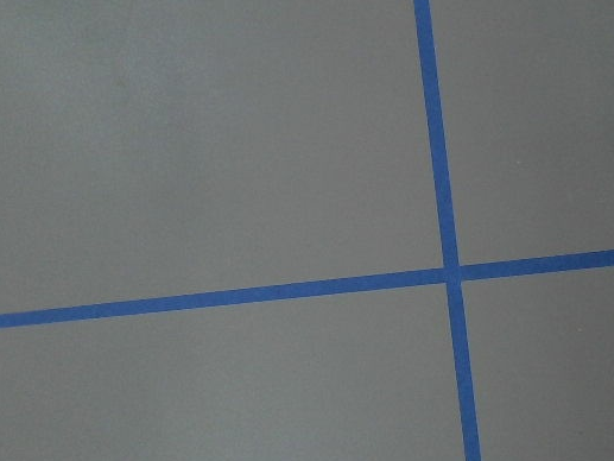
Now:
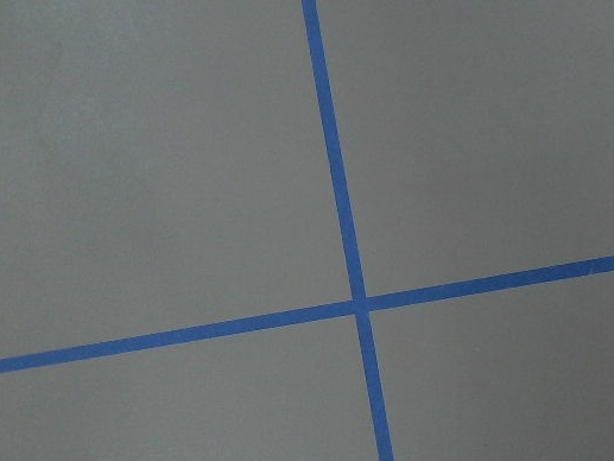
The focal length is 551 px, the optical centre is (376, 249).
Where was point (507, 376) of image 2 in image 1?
[610, 360]
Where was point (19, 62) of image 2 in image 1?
out of view
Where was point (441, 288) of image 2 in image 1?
[543, 260]
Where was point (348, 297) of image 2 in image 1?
[439, 264]
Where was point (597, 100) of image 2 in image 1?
out of view
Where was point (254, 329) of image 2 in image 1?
[336, 292]
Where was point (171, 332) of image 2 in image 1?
[248, 289]
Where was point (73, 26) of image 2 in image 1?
out of view
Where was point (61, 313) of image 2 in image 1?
[134, 262]
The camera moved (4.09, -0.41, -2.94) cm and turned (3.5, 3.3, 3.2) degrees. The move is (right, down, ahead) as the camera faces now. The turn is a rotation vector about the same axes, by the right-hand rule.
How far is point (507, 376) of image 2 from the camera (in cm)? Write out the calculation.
Same point in image 1: (610, 360)
Lens distortion: small
Corrected for the turn = (610, 360) rotated by (-3.5, -3.3, -3.2) degrees = (583, 380)
Disparity in x = 583 − 507 = 76 px
Pixels from centre = 583 − 376 = 207 px
Depth = (focal length × move right − pixels from centre × move ahead) / disparity = (551 × 4.09 − 207 × (-2.94)) / 76 = (2253.59 − (-608.58)) / 76 = 2862.17 / 76 = 37.7 cm
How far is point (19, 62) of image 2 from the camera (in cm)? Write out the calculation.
Same point in image 1: out of view, so can't triangulate
Estimated depth ≈ 40.8 cm
